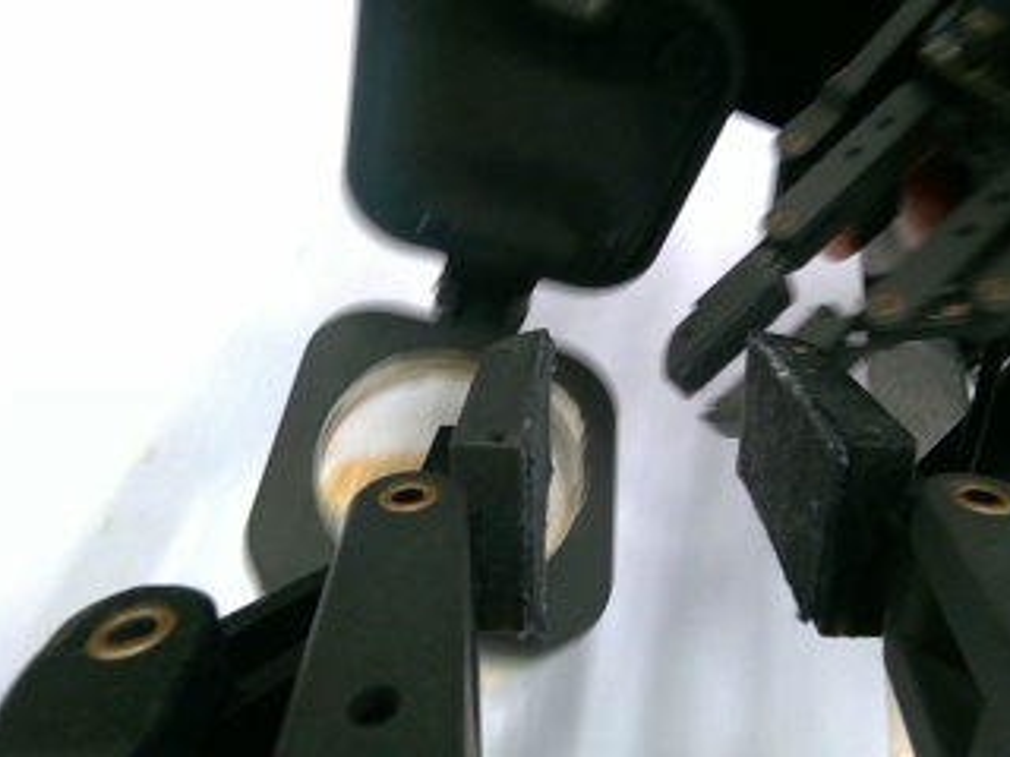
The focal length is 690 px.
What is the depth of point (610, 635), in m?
0.222
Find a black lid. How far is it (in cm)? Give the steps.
Pixel: (541, 105)
Endpoints: (351, 143), (711, 143)
Apparent span = 711 - 351 = 360 px
Real span: about 7.6 cm
Distance = focal length * real span / apparent span = 690 * 7.6 / 360 = 14.6 cm
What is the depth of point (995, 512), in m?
0.065
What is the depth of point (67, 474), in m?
0.197
